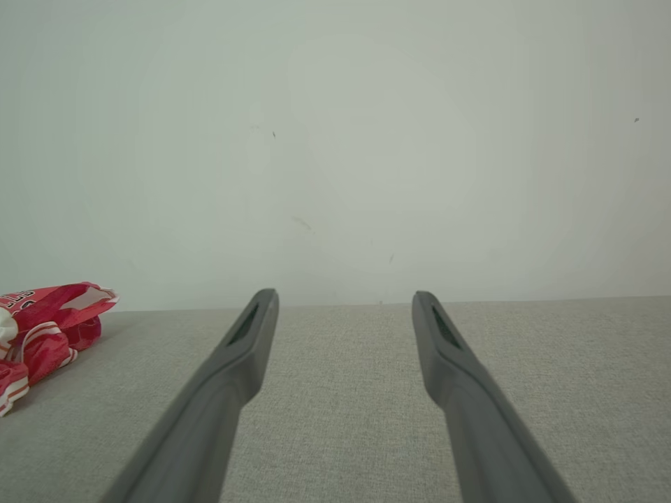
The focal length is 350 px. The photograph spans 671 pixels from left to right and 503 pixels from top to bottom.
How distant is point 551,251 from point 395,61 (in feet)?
1.297

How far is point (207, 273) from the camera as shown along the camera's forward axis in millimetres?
739

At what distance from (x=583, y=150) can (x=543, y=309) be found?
0.286m

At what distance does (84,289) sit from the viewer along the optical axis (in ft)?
1.461

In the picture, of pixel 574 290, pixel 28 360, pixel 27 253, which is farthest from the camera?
pixel 27 253

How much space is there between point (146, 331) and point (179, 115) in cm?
40.3

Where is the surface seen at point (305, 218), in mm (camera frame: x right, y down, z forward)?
(-58, -61, 647)

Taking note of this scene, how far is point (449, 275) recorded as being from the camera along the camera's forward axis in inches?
24.10

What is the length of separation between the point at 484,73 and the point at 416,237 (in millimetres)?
266

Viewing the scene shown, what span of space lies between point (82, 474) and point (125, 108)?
2.123ft

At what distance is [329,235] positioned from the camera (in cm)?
64.6

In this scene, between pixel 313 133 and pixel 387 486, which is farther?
pixel 313 133

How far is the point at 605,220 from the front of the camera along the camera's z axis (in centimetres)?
52.0

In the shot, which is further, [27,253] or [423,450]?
[27,253]

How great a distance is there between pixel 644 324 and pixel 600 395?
14.3cm

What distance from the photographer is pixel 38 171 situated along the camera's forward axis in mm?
770

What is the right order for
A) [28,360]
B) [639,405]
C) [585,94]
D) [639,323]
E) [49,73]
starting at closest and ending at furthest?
[639,405], [639,323], [28,360], [585,94], [49,73]

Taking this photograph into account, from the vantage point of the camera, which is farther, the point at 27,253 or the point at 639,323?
the point at 27,253

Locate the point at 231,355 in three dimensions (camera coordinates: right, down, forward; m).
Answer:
(-0.024, 0.024, 0.079)

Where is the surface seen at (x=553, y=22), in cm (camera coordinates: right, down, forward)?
(30.1, -31.8, 47.1)

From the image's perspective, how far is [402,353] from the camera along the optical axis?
1.058 feet

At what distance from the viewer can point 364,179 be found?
1.964 ft

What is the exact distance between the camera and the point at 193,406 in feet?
0.218
